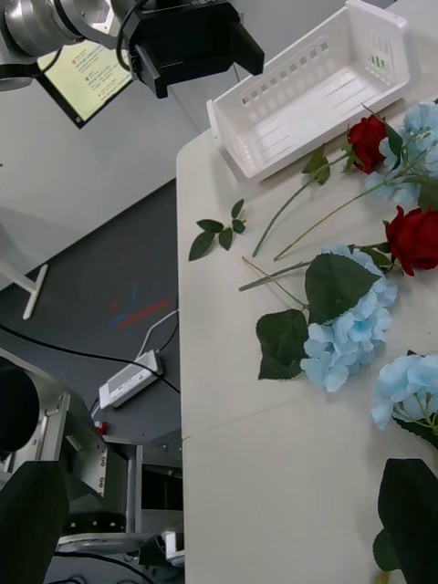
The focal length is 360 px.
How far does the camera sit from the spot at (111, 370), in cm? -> 197.5 cm.
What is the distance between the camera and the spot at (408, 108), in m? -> Depth: 0.636 m.
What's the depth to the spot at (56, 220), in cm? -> Close to 300.9 cm.
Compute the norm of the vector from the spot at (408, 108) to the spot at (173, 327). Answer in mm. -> Roughly 1464 mm.
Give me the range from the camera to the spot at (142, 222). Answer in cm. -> It's about 275.5 cm away.
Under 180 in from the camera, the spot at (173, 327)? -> Yes
